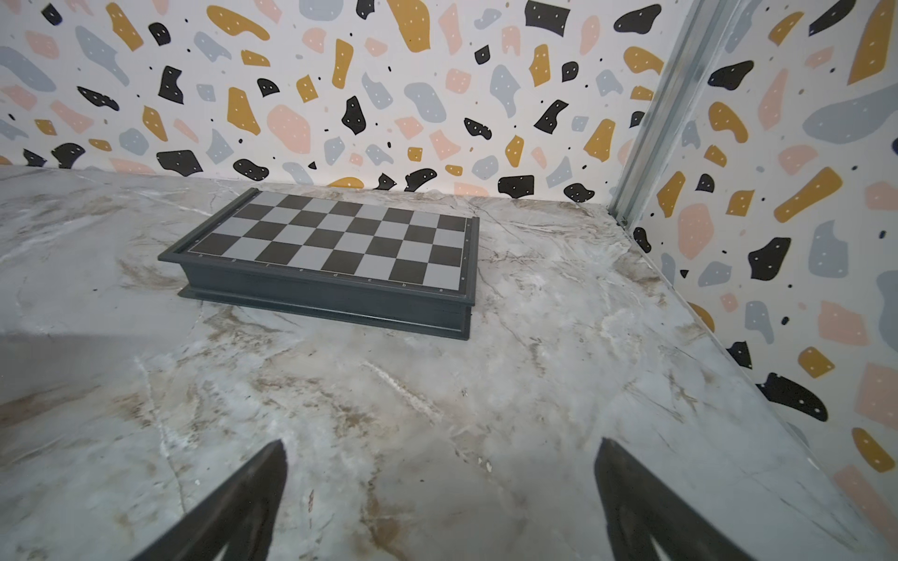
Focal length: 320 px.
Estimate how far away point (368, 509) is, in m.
0.16
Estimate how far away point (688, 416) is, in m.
0.22
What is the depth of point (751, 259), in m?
0.31
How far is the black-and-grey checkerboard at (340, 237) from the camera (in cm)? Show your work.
Physical span: about 22.0 cm
Endpoints: (223, 221), (462, 254)
Apparent span = sqrt((462 - 223)^2 + (254 - 221)^2) = 241 px
Depth = focal length * physical span / apparent span = 320 * 22.0 / 241 = 29.2 cm
